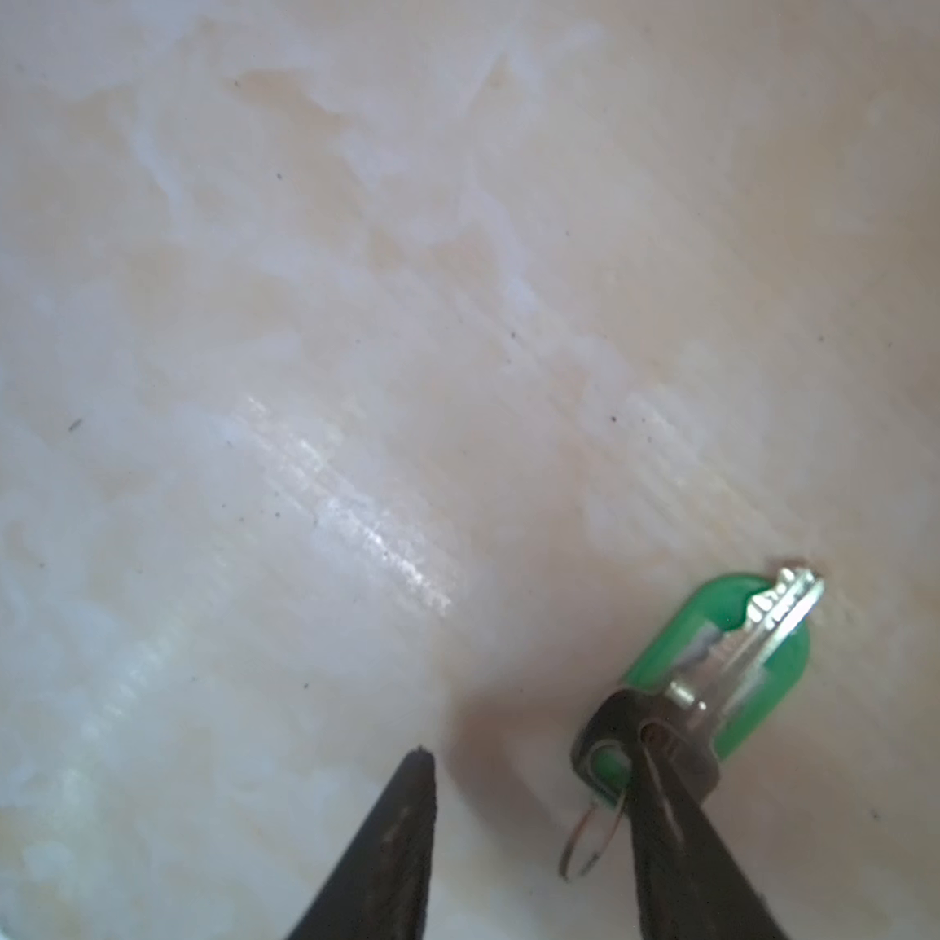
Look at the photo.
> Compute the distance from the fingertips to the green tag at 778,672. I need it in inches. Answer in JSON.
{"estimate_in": 1.9}
